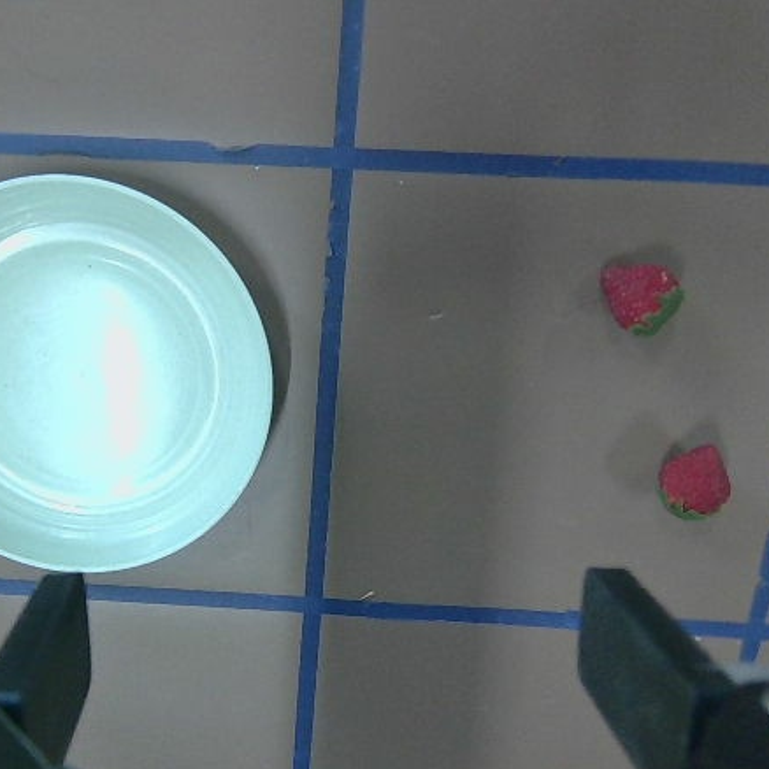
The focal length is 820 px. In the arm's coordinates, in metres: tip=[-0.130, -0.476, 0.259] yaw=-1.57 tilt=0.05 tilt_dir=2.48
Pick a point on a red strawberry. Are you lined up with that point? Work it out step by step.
Red strawberry: at (643, 294)
Where the gripper would land: (324, 340)
Offset right in the picture ≈ 0.143 m
Offset up in the picture ≈ 0.026 m
Picture right, in the arm's axes = (cos(yaw), sin(yaw)) = (cos(-1.57), sin(-1.57)) = (0.001, -1.000)
Picture up, in the arm's axes = (-sin(yaw), cos(yaw)) = (1.000, 0.001)
Move = offset right × picture right + offset up × picture up = 0.143 × (0.001, -1.000) + 0.026 × (1.000, 0.001) = (0.026, -0.143) m
Goal = tip + move = (-0.130, -0.476) + (0.026, -0.143) = (-0.104, -0.619) m
Distance to move = √(0.026² + (-0.143)²) = 0.145 m
Lined up (within 0.02 m)? 0.145 ≥ 0.02, so no
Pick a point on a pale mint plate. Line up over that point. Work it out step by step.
Pale mint plate: at (71, 364)
Where the gripper would land: (324, 340)
Offset right in the picture ≈ -0.126 m
Offset up in the picture ≈ -0.010 m
Picture right, in the arm's axes = (cos(yaw), sin(yaw)) = (cos(-1.57), sin(-1.57)) = (0.001, -1.000)
Picture up, in the arm's axes = (-sin(yaw), cos(yaw)) = (1.000, 0.001)
Move = offset right × picture right + offset up × picture up = -0.126 × (0.001, -1.000) + (-0.010) × (1.000, 0.001) = (-0.010, 0.126) m
Goal = tip + move = (-0.130, -0.476) + (-0.010, 0.126) = (-0.140, -0.350) m
Distance to move = √((-0.010)² + 0.126²) = 0.126 m
Already lined up (within 0.02 m)? 0.126 ≥ 0.02, so no
